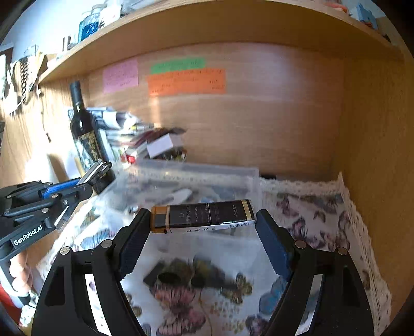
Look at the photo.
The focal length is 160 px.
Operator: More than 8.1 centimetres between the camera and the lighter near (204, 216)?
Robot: yes
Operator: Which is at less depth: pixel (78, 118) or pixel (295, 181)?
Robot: Out of pixel (78, 118) and pixel (295, 181), closest to the camera is pixel (78, 118).
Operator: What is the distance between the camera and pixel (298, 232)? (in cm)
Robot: Measured from the camera, pixel (298, 232) is 23 centimetres away.
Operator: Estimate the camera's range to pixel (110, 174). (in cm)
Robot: The depth of pixel (110, 174) is 36 centimetres.
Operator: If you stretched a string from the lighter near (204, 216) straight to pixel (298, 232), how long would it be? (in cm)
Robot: Measured point to point, the lighter near (204, 216) and pixel (298, 232) are 22 centimetres apart.
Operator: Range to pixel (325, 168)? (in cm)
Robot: The range from the camera to pixel (325, 168) is 35 centimetres.
